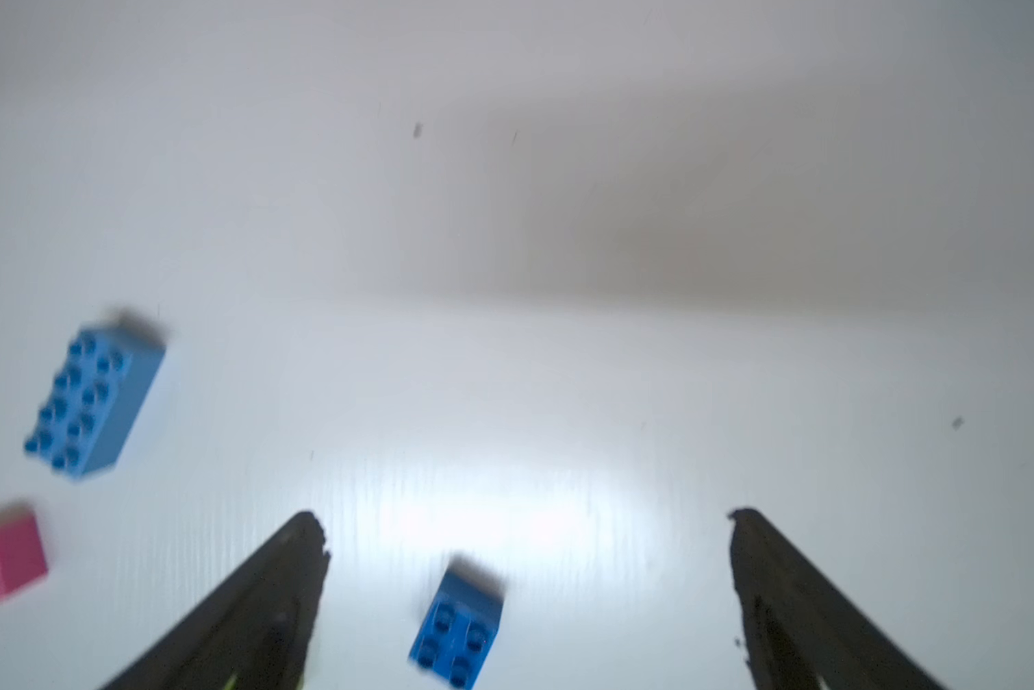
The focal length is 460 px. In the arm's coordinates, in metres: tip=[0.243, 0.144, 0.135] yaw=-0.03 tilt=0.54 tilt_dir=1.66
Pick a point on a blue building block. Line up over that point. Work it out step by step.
Blue building block: at (101, 384)
Spot straight below the gripper: (535, 410)
Offset right in the image: about -0.217 m
Offset up in the image: about 0.010 m
Image right, in the arm's axes = (cos(yaw), sin(yaw)) = (cos(-0.03), sin(-0.03)) = (1.000, -0.030)
Image up, in the arm's axes = (-sin(yaw), cos(yaw)) = (0.030, 1.000)
Move = offset right * image right + offset up * image up = -0.217 * (1.000, -0.030) + 0.010 * (0.030, 1.000) = (-0.217, 0.017) m
Target = tip + move = (0.243, 0.144) + (-0.217, 0.017) = (0.026, 0.161) m
Distance to move = sqrt((-0.217)^2 + 0.017^2) = 0.218 m
Lined up already (within 0.02 m)? 0.218 >= 0.02, so no
